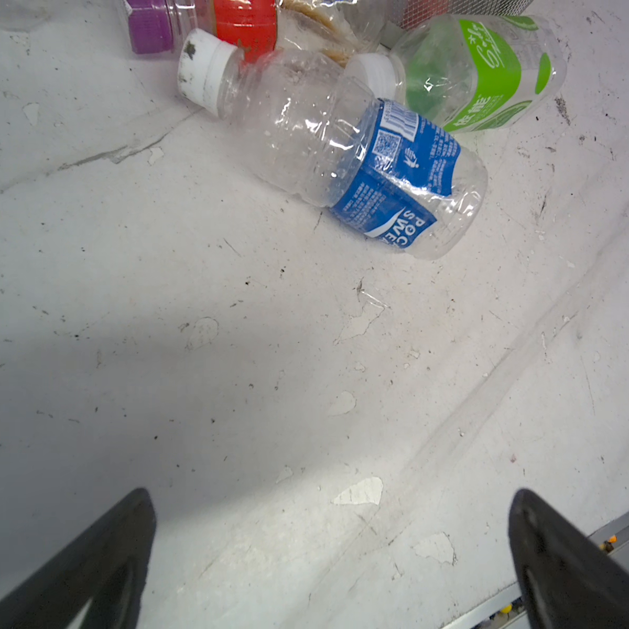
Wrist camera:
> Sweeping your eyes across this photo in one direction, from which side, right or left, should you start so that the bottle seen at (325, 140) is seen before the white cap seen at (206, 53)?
right
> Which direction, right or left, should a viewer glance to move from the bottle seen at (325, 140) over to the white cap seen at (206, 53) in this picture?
left
